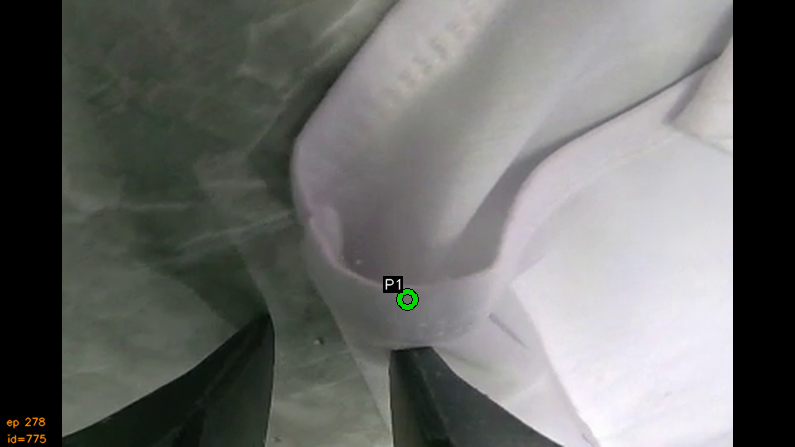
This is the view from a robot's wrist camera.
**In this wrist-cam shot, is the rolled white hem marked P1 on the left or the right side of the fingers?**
right

